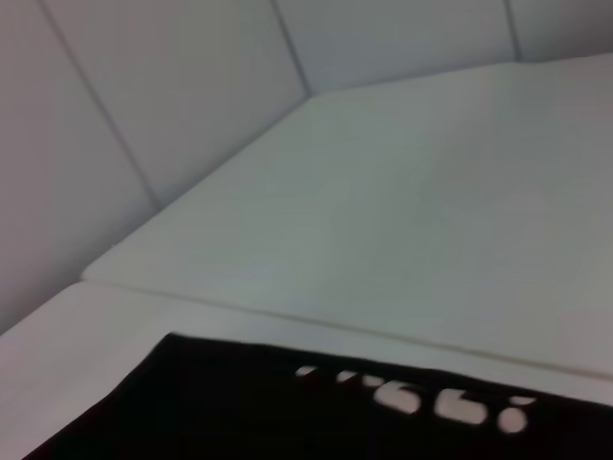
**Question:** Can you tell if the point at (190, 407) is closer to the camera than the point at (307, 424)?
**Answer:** No

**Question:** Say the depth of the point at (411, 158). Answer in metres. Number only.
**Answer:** 0.728

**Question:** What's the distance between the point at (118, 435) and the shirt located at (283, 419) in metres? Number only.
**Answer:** 0.143

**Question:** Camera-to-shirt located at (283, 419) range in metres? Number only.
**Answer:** 0.418

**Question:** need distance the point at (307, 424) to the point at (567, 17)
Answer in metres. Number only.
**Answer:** 0.668

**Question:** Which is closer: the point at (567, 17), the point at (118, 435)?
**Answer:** point at (118, 435)

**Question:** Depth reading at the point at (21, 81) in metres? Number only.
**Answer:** 0.763

